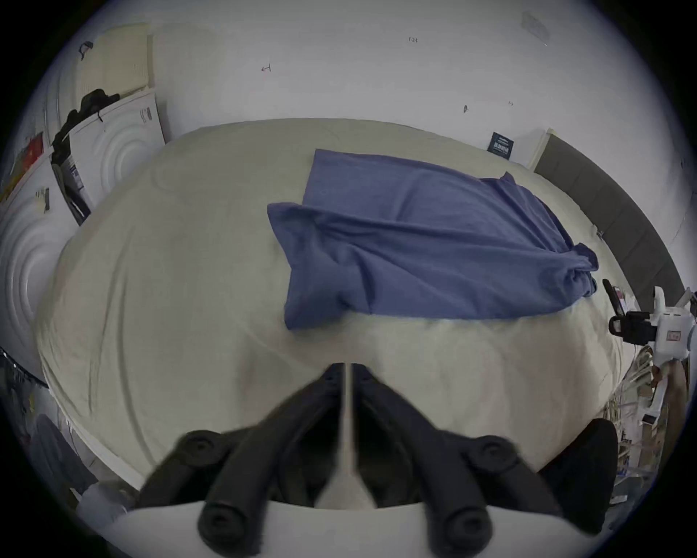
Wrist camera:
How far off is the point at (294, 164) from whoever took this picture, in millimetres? ~344mm
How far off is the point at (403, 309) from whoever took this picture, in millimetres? ~192mm
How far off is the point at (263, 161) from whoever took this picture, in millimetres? ~350mm
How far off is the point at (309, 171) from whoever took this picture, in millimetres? ~328mm
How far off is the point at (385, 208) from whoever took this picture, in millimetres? ~270mm
